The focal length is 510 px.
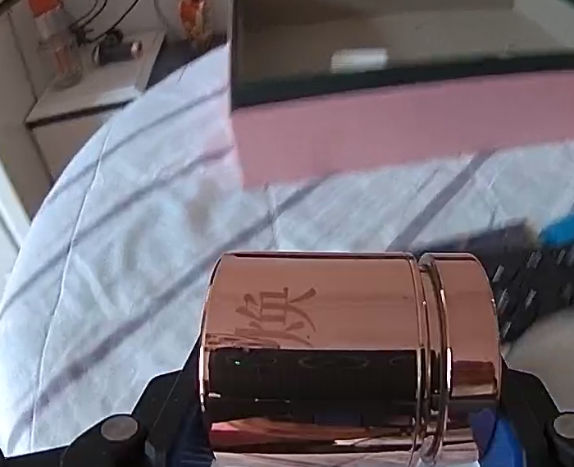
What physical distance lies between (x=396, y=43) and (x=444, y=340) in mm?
357

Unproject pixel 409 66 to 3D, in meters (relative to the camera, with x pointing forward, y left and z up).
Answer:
(0.238, -0.061, 0.083)

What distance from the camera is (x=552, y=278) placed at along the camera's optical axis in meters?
0.16

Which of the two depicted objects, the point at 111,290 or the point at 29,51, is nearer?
the point at 111,290

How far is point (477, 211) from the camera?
23.6cm

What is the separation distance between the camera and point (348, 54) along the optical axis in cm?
32.4

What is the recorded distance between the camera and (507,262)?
0.17 m

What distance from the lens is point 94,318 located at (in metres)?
0.21

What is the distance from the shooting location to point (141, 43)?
1150mm

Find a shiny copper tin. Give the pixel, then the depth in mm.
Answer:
[348, 361], 78 mm

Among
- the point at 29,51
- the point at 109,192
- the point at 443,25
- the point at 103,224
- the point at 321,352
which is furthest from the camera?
the point at 29,51

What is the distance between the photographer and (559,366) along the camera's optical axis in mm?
106

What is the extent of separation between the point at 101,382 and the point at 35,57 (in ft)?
3.66

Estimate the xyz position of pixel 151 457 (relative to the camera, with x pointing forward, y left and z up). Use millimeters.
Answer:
(75, 23, -37)

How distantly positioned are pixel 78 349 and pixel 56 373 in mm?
15

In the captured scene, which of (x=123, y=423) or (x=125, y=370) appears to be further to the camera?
(x=125, y=370)

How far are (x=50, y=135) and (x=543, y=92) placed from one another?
1.09 metres

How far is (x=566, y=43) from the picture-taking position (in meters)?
0.36
